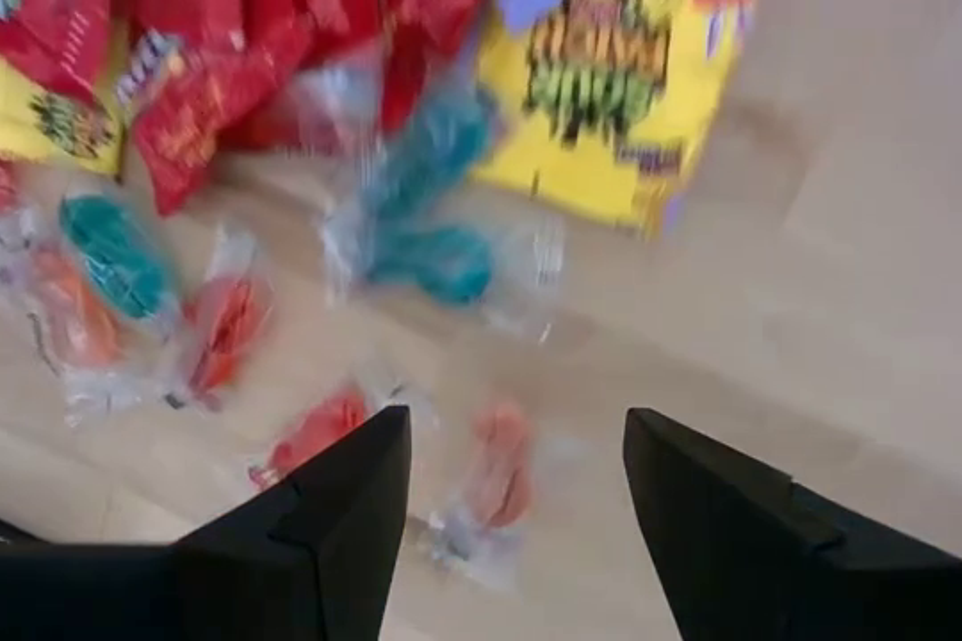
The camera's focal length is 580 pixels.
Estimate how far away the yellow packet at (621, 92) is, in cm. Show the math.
True span: about 6.5 cm
Edge pixels: (482, 49), (710, 121)
Apparent span = sqrt((710 - 482)^2 + (121 - 49)^2) = 239 px
Distance = focal length * true span / apparent span = 580 * 6.5 / 239 = 15.8 cm
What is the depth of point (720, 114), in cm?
16.5
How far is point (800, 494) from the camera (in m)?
0.071
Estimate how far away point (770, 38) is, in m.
0.158
